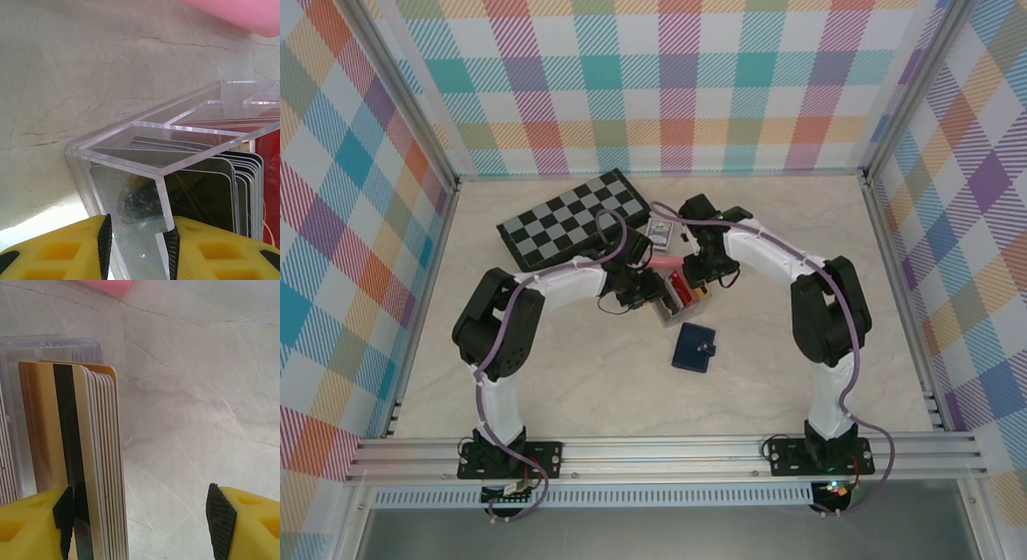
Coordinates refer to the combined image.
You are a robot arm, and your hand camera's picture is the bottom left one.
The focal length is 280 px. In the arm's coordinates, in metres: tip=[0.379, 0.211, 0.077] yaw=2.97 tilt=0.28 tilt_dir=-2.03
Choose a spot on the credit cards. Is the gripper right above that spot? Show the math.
Credit cards: pixel (91, 460)
Where the gripper would land: (130, 439)
Gap right in the image ≈ -0.015 m
Gap up in the image ≈ 0.019 m (as if seen from straight overhead; perspective puts the point's pixel below the landing spot)
Image right, in the arm's axes = (cos(yaw), sin(yaw)) = (cos(2.97), sin(2.97)) = (-0.985, 0.171)
Image up, in the arm's axes = (-sin(yaw), cos(yaw)) = (-0.171, -0.985)
Move = gap right × image right + gap up × image up = -0.015 × (-0.985, 0.171) + 0.019 × (-0.171, -0.985) = (0.012, -0.021) m
Target = tip + move = (0.379, 0.211) + (0.012, -0.021) = (0.391, 0.190) m
Length of the move = √(0.012² + (-0.021)²) = 0.024 m
Lined up (within 0.02 m)? 0.024 ≥ 0.02, so no
